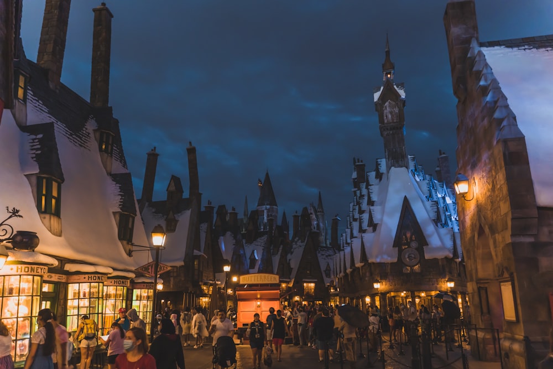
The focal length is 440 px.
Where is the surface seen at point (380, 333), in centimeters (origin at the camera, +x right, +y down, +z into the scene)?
(360, 517, 1529)

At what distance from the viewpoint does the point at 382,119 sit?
4609 centimetres

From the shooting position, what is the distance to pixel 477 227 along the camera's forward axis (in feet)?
41.2

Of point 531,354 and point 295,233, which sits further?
point 295,233

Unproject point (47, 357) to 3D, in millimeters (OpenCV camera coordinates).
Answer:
(-3915, 2954, 7535)

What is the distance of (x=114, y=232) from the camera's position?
63.6 ft

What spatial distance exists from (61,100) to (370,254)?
26429mm

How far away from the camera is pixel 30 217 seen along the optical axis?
13.9 m

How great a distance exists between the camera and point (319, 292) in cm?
5700

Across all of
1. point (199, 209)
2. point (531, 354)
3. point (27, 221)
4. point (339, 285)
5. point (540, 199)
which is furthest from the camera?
point (339, 285)

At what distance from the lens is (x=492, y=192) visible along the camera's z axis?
36.4 ft

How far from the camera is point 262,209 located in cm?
7831

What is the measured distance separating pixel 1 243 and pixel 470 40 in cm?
1475

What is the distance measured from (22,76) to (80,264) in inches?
278

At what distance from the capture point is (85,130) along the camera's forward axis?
2019 cm

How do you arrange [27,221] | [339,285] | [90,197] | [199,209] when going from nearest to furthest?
[27,221] → [90,197] → [199,209] → [339,285]

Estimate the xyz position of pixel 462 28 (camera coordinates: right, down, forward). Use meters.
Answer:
(5.84, -4.91, 13.84)

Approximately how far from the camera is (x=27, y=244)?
11.7 m

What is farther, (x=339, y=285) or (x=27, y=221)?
(x=339, y=285)

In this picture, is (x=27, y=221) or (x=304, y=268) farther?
(x=304, y=268)

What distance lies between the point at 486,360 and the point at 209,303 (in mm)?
29149

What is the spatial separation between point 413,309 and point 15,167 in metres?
17.0

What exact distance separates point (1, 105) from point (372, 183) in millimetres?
39297
